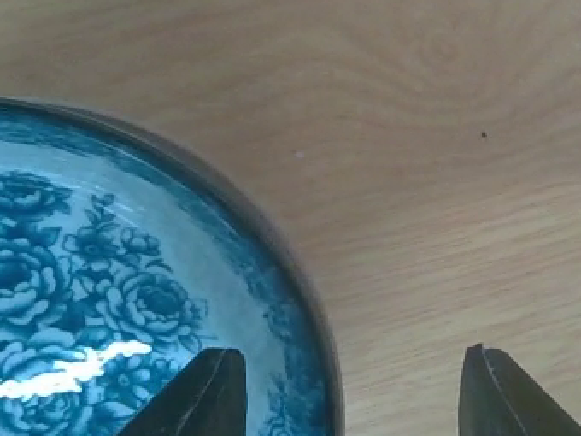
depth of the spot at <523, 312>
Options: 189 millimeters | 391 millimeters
189 millimeters

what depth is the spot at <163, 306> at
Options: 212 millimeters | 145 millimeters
145 millimeters

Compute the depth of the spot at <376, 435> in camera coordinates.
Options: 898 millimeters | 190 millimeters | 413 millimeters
190 millimeters

